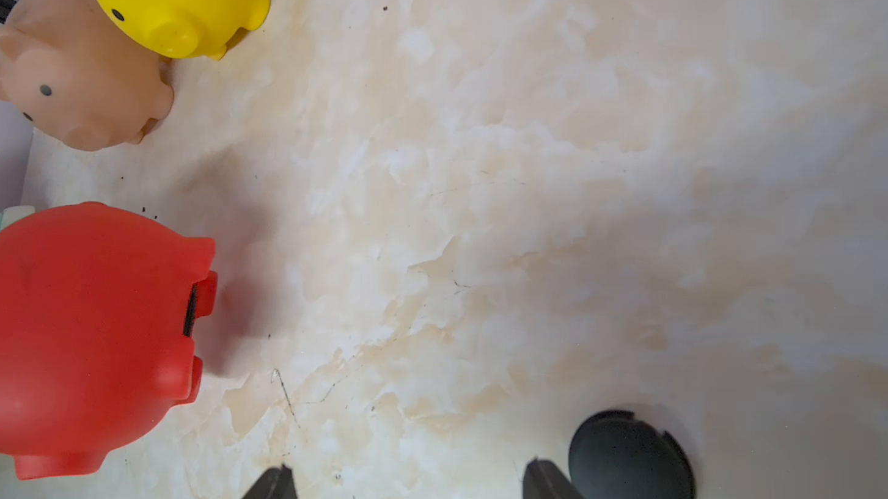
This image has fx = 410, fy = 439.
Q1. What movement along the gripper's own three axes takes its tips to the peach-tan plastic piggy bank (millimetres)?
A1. 246 to the left, then 64 up, then 258 forward

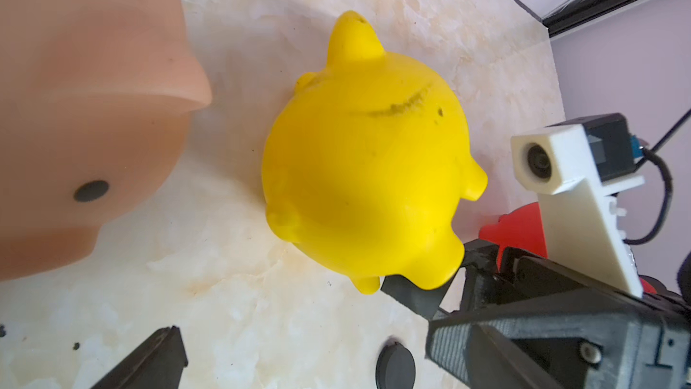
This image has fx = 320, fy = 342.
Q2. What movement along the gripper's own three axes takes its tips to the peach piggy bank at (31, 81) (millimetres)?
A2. 55 to the left, then 74 up, then 1 back

